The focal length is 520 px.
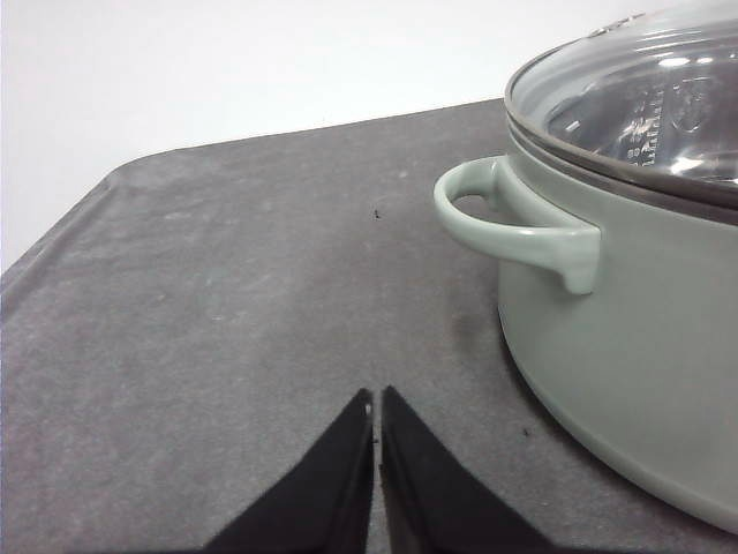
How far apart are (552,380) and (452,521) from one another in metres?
0.159

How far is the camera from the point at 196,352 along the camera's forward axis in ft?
1.142

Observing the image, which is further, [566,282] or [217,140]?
[217,140]

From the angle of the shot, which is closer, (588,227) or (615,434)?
(588,227)

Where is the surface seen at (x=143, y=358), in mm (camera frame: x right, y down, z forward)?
(-161, 55, 352)

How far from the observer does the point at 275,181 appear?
593 mm

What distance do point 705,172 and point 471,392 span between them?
18.7cm

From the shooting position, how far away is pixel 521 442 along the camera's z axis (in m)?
0.251

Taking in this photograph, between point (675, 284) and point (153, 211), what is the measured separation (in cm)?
53.8

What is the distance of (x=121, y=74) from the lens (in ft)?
2.267

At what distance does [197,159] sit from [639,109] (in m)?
0.576

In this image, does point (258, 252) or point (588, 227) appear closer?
point (588, 227)

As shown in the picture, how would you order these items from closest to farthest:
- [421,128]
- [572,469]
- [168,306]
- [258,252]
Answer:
[572,469] → [168,306] → [258,252] → [421,128]

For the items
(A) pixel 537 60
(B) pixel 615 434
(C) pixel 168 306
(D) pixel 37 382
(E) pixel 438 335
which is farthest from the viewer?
(C) pixel 168 306

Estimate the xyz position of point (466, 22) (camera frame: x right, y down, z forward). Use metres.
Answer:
(0.106, -0.325, 0.675)

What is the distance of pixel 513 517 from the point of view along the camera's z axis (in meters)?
0.075

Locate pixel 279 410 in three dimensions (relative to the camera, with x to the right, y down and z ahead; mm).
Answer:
(-58, 75, 293)

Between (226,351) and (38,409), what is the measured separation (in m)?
0.116

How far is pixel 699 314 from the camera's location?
148 mm

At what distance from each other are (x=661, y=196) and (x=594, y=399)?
0.089 meters

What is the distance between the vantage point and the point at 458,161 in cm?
55.9

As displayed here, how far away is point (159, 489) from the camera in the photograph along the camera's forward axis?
26.1 centimetres

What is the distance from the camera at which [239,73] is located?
69.6 cm
